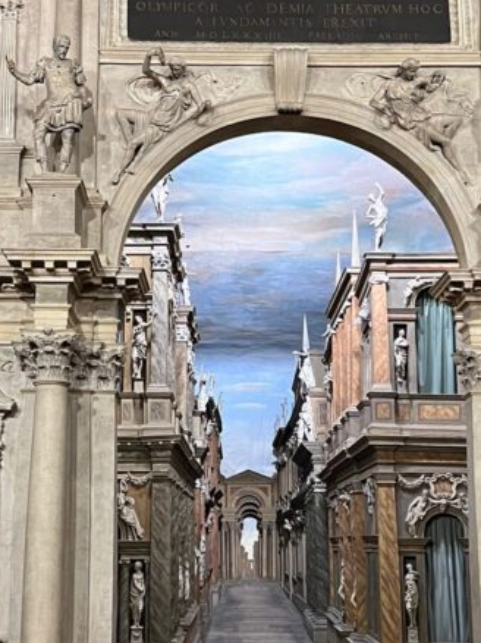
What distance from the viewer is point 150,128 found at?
38.2 ft

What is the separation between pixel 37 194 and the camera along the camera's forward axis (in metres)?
10.6

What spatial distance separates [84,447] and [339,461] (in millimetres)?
14695

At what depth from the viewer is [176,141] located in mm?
11595

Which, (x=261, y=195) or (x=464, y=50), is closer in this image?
(x=464, y=50)

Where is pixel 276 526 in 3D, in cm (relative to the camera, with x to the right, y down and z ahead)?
(202, 1156, 6231)

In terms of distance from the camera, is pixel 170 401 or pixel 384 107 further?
pixel 170 401

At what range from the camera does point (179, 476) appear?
22.6 metres

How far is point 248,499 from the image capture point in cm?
7328

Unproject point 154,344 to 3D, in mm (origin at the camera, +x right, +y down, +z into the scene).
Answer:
(-1655, 438, 21232)

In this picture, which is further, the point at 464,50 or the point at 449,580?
the point at 449,580

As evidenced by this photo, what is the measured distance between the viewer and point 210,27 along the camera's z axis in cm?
1193

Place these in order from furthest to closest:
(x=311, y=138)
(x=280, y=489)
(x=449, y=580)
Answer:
(x=280, y=489), (x=311, y=138), (x=449, y=580)

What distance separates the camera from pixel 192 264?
123 ft

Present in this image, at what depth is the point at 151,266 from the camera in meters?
22.4

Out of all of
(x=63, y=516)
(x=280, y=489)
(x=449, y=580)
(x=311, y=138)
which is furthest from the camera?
(x=280, y=489)

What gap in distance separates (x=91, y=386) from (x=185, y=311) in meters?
15.6

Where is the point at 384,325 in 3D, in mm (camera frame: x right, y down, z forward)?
(2831, 73, 21738)

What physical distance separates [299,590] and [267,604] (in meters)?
5.94

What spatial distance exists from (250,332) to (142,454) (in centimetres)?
2815

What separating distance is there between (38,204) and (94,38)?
2.26 m

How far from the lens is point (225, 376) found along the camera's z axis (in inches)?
2299

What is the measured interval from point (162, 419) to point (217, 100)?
9.69 m
